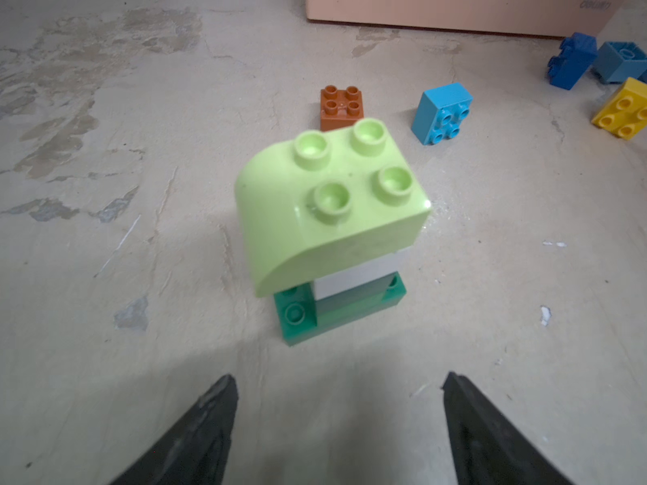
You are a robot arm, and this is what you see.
<question>does the glossy lime brick at (333, 201) fall within 0.2 meters of gripper tips
(1) Yes
(2) No</question>
<answer>(1)</answer>
<question>does the light blue brick at (444, 105) fall within 0.095 meters of gripper tips
(1) No
(2) Yes</question>
<answer>(1)</answer>
